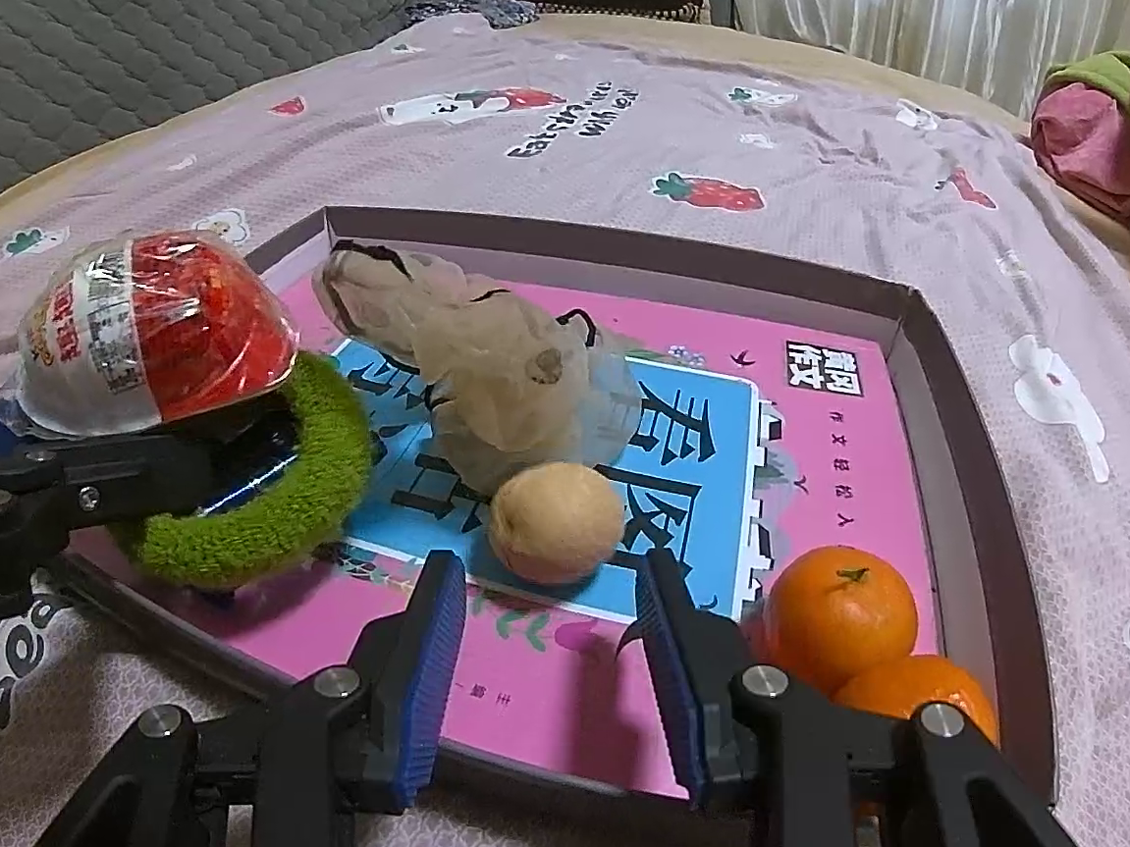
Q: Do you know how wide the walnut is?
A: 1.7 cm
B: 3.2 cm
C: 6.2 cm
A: B
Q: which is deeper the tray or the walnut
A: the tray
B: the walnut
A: A
